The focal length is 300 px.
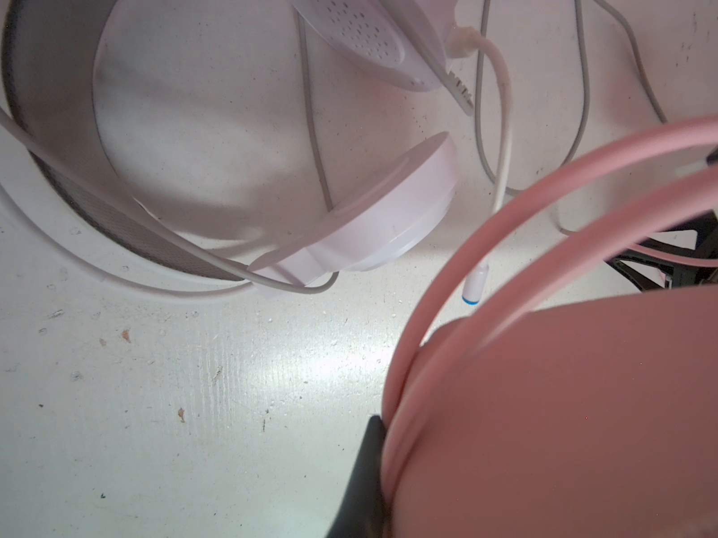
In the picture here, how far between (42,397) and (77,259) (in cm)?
8.4

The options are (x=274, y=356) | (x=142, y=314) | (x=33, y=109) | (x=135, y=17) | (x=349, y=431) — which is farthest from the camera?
(x=349, y=431)

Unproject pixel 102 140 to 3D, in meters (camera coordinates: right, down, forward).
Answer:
(-0.141, -0.067, 0.182)

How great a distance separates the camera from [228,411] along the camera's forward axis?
0.773 feet

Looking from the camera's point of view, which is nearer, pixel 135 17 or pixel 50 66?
pixel 50 66

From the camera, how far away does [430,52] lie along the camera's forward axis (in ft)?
0.417

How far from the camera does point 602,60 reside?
250 millimetres

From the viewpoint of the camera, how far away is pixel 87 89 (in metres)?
0.170

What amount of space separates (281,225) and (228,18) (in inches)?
4.55

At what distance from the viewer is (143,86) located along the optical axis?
7.11 inches

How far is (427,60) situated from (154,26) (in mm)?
154

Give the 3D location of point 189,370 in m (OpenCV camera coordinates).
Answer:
(-0.115, 0.066, 0.222)

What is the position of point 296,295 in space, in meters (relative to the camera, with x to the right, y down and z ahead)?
(-0.045, 0.018, 0.228)

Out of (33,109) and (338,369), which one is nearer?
(33,109)

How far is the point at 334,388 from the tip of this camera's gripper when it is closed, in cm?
16.7

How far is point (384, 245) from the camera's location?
0.135m

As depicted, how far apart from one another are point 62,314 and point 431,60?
24.3 centimetres

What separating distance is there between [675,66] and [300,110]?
38.0 cm

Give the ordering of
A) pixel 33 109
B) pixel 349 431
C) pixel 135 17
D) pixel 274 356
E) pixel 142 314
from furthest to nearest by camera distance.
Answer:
pixel 349 431, pixel 274 356, pixel 142 314, pixel 135 17, pixel 33 109

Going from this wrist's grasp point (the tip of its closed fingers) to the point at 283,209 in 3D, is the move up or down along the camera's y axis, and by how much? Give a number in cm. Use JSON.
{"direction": "up", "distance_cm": 8.8}

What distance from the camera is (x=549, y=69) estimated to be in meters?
0.239

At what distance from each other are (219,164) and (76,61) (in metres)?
0.070

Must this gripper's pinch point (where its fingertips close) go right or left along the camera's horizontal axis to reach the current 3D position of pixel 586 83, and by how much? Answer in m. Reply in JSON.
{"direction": "right", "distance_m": 0.196}

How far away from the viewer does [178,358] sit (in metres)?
0.218

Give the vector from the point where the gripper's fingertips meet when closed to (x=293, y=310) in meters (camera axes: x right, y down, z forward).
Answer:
(-0.056, -0.021, 0.136)

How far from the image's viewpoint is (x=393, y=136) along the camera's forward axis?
0.220 meters
